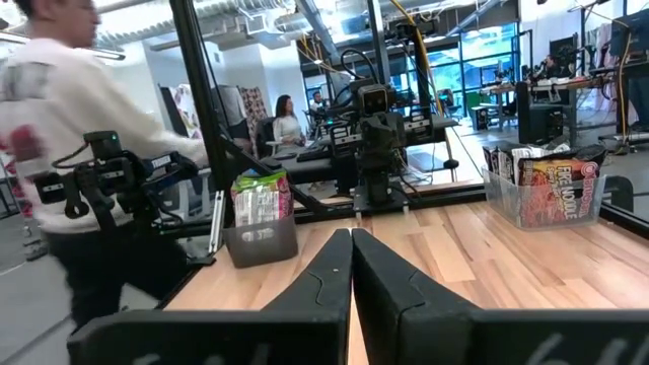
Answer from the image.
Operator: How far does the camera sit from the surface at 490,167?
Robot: Estimated at 2.2 ft.
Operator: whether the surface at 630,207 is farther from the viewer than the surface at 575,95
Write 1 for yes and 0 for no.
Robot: 0
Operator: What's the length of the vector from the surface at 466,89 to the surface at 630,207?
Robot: Somewhere around 15.6 ft.
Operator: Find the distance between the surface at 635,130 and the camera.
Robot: Roughly 12.8 ft.
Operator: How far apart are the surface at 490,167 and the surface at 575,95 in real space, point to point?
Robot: Somewhere around 16.2 ft.
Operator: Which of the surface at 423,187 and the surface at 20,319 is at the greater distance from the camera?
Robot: The farther one is the surface at 20,319.
